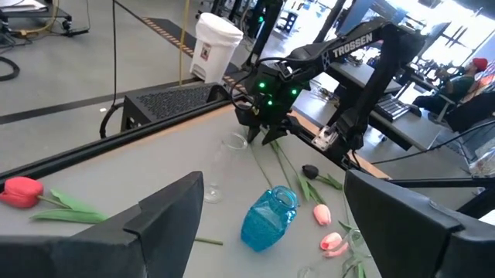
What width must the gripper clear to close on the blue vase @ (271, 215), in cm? 6.2 centimetres
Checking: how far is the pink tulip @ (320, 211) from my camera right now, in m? 0.568 metres
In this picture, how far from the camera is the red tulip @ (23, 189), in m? 0.348 metres
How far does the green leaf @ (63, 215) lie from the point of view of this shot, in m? 0.359 metres
